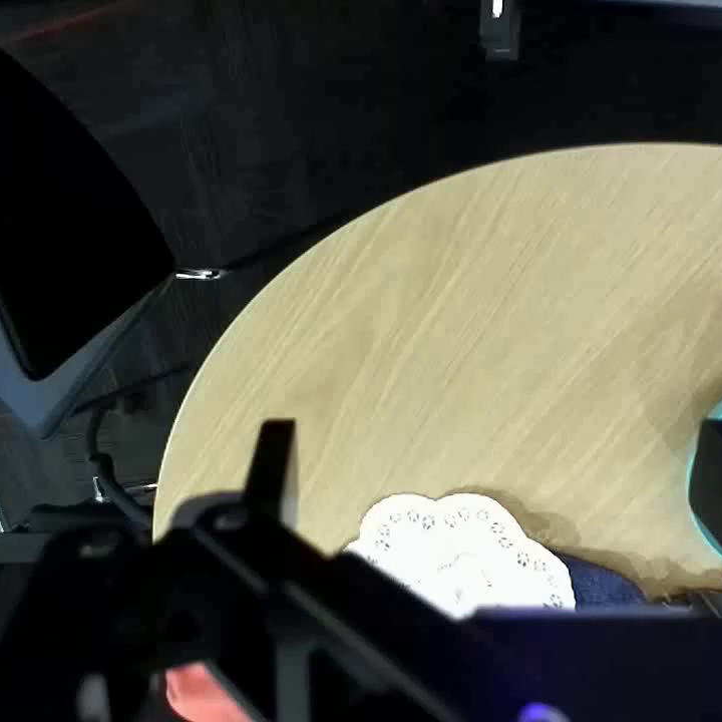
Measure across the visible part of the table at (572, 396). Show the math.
True span ≈ 33.7 cm
Edge pixels: (572, 149), (572, 551)
Apparent span = 551 − 149 = 402 px
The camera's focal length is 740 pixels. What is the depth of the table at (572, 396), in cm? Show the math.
Distance from the camera = focal length × true span / apparent span = 740 × 33.7 / 402 = 62.0 cm
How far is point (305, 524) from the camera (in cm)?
70.6
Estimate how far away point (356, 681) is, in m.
0.084
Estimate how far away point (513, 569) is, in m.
0.645
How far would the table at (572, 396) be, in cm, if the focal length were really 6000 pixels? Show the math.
Distance from the camera = focal length × true span / apparent span = 6000 × 33.7 / 402 = 503.0 cm
